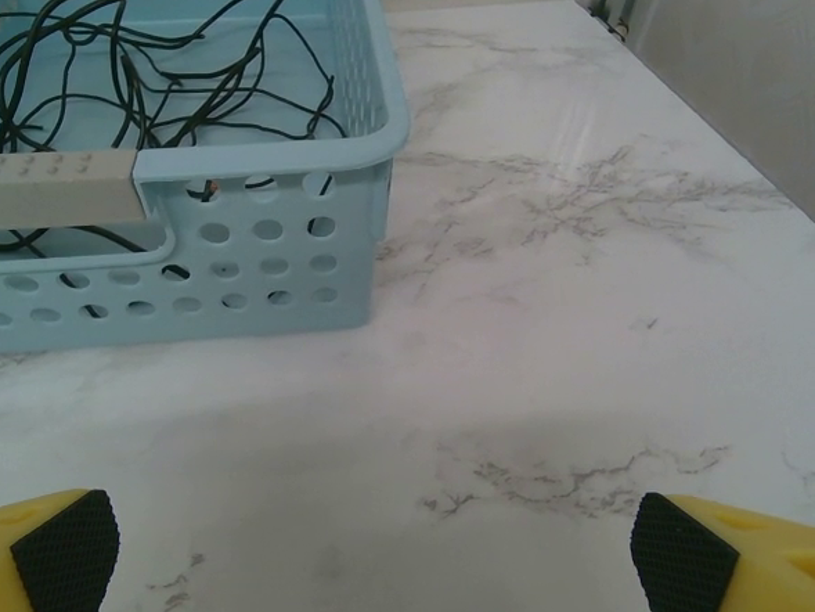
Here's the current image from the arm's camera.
Does pointing the jaws straight at the blue basket seen at (x=276, y=258) require an upward or a downward shift in the gripper camera image? Return JSON.
=> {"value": "up"}
In which lateral direction, left or right, does the blue basket seen at (x=276, y=258) sit relative to the gripper? Return JSON.
=> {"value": "left"}
How far does the hand have to reach forward to get level with the blue basket seen at (x=276, y=258) (inches)? Round it. Return JSON.
=> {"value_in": 3}
